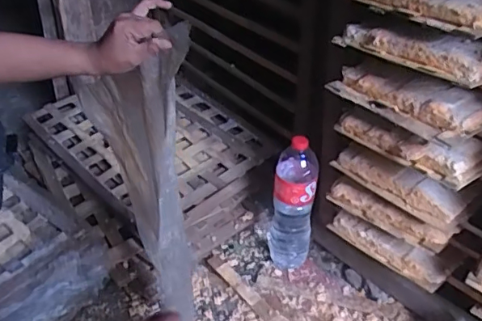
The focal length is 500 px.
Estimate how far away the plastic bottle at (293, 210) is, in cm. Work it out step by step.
Endpoints: (301, 135), (284, 270)
Physical size ≈ 28.3 cm
Size in the image = √((301 − 284)² + (270 − 135)²) = 136 px
Distance from the camera = focal length × physical size / size in the image = 500 × 28.3 / 136 = 104.0 cm
